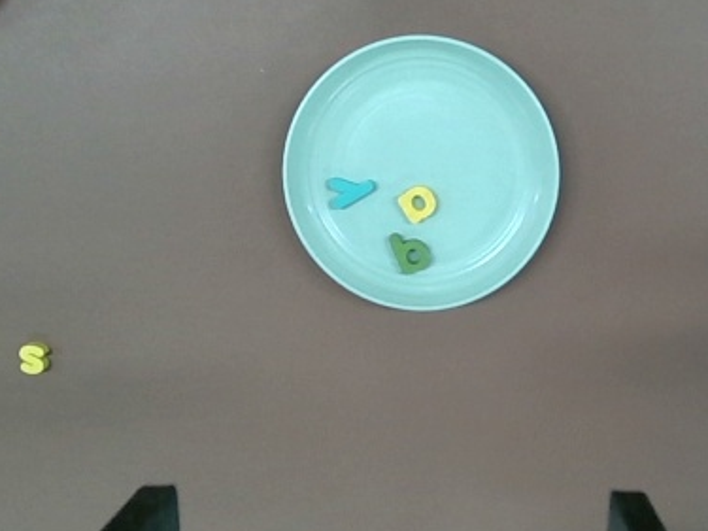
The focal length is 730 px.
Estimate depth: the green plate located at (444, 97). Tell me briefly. Close to 52.3 cm.
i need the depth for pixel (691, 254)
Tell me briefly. About 52.6 cm.
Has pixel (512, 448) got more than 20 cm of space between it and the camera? yes
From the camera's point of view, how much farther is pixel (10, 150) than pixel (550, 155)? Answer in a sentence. It's 8.7 cm farther away.
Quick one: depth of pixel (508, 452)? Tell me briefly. Estimated at 58.7 cm.
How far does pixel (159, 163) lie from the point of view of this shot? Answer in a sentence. I'd estimate 57.7 cm.
